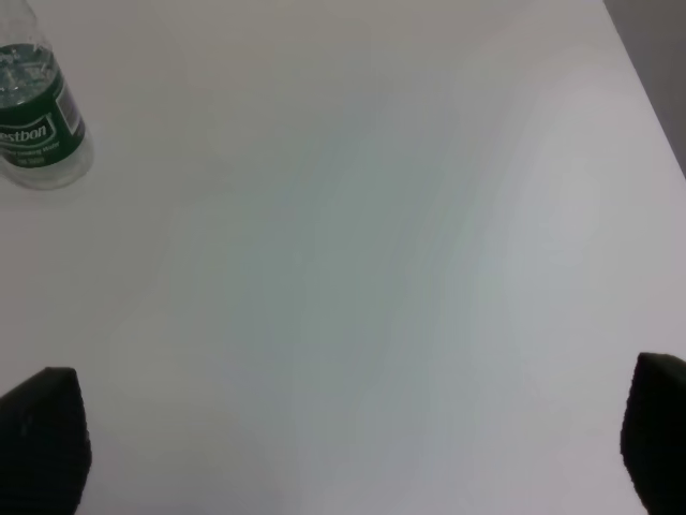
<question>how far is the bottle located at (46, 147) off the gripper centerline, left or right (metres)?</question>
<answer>left by 0.166</answer>
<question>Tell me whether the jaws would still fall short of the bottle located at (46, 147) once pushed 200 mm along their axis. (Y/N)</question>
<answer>Y</answer>
